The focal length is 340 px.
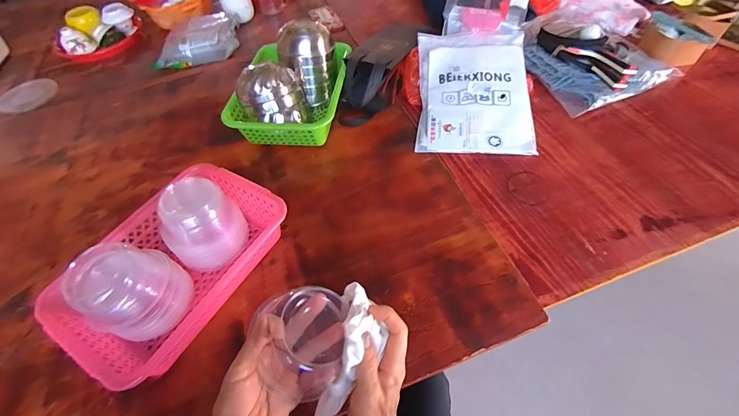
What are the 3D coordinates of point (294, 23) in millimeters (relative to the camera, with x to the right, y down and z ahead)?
(-155, -379, 704)

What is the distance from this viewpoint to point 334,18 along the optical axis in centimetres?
102.8

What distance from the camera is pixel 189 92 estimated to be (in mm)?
857

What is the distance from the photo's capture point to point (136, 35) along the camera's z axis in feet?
3.60

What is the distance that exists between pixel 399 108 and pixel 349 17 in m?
0.48

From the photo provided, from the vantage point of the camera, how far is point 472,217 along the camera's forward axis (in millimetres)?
578

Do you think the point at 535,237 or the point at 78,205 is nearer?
the point at 535,237

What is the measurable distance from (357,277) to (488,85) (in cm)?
47.7

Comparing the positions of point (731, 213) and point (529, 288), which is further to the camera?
point (731, 213)

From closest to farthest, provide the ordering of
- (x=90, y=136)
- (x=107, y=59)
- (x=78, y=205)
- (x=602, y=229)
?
(x=602, y=229)
(x=78, y=205)
(x=90, y=136)
(x=107, y=59)

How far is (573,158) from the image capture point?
641mm

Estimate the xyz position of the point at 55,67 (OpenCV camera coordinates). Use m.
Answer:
(-0.933, -0.416, 1.013)

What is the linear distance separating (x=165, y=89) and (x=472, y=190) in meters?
0.81

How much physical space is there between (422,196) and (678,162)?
0.47 m

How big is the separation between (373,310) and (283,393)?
0.12m

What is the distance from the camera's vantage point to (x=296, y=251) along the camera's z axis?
22.01 inches

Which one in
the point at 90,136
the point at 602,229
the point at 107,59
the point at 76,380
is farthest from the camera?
the point at 107,59

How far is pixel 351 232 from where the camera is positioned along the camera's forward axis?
57.7 cm

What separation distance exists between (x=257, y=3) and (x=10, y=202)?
86.2 cm

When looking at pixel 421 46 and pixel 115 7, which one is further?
pixel 115 7

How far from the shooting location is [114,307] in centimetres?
42.7

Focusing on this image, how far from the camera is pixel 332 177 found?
65.1 centimetres

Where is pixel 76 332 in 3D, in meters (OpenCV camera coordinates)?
(-0.380, 0.161, 0.442)
